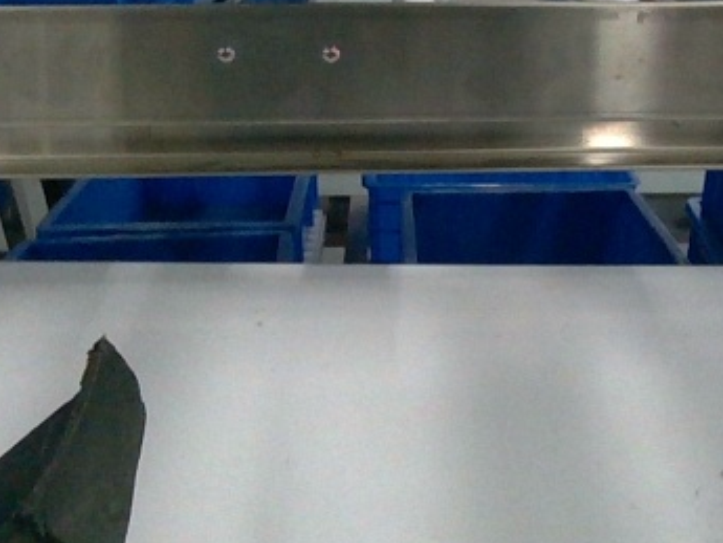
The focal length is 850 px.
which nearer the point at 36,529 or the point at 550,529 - the point at 36,529
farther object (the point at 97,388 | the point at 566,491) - the point at 566,491
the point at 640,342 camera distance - 50.2 centimetres
